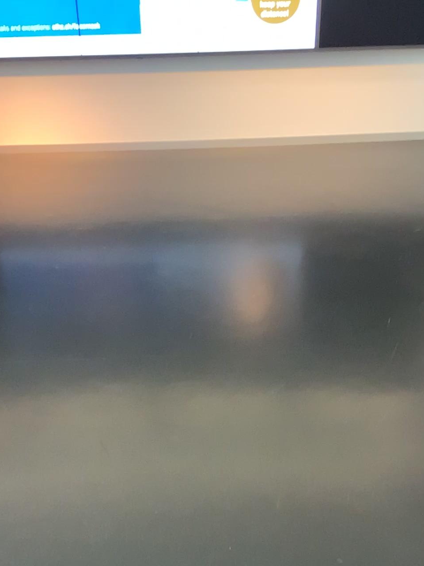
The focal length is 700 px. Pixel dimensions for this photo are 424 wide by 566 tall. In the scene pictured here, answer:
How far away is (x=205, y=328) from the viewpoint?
3716mm

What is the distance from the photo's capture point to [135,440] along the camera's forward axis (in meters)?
2.84

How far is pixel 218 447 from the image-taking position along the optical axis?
2.81 m

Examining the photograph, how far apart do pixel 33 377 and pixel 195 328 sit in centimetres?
90

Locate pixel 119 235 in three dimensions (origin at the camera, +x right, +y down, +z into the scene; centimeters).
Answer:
(-65, -33, 493)

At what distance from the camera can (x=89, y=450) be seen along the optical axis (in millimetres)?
2786

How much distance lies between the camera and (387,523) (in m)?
2.42

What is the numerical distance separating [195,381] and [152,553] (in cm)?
106

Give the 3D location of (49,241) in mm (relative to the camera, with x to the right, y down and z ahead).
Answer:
(-1112, -280, 4812)

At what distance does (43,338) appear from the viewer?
3611 mm

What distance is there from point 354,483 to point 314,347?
1012mm

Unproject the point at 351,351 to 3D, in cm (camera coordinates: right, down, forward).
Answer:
(69, 34, 350)

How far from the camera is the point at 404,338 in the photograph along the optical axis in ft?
11.8

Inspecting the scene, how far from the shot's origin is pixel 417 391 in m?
3.17

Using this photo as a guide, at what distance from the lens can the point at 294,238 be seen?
4817 mm
